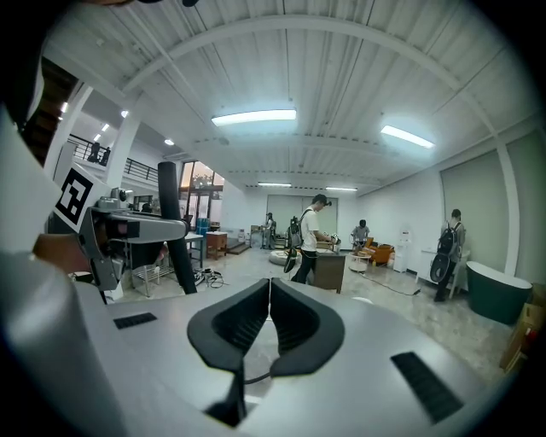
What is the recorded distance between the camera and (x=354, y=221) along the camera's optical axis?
17.170 ft

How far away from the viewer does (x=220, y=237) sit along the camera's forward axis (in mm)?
3695

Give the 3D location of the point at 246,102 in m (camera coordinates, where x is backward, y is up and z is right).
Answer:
(-1.507, 1.658, -0.387)

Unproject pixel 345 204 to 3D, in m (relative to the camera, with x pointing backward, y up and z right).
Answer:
(-5.372, 0.535, 3.224)

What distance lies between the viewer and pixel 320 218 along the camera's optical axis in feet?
18.270

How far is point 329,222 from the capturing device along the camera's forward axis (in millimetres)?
5486

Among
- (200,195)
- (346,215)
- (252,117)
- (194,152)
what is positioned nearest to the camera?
(252,117)

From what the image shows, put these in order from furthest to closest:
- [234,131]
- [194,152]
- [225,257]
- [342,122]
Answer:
[225,257] > [194,152] > [234,131] > [342,122]

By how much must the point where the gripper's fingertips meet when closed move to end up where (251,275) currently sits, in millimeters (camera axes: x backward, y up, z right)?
(-2582, -1253, -486)

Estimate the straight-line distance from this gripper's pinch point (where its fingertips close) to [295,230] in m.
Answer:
1.897

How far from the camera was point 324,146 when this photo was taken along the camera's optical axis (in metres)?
2.213

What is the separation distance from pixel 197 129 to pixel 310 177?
136.94 inches

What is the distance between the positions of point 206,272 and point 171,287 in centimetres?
73.1

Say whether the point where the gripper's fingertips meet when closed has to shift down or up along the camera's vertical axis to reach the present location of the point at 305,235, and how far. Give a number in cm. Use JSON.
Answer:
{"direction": "down", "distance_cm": 24.0}

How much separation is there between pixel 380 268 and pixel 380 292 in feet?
5.288

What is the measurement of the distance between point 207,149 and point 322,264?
3.169 meters

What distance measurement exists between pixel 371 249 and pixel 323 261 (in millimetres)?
3243

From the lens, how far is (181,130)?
196.5 centimetres

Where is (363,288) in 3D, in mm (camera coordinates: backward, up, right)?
(-2073, -1435, 1804)

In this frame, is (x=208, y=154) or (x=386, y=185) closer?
(x=208, y=154)

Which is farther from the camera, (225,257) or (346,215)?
(346,215)

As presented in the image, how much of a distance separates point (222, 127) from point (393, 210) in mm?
5165

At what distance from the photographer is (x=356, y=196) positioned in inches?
208.71

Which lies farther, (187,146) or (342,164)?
(342,164)

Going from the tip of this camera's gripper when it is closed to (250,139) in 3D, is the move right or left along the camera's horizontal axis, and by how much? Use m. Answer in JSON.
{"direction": "left", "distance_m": 0.459}

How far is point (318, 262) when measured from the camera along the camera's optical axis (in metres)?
1.800

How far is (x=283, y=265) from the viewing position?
3461 millimetres
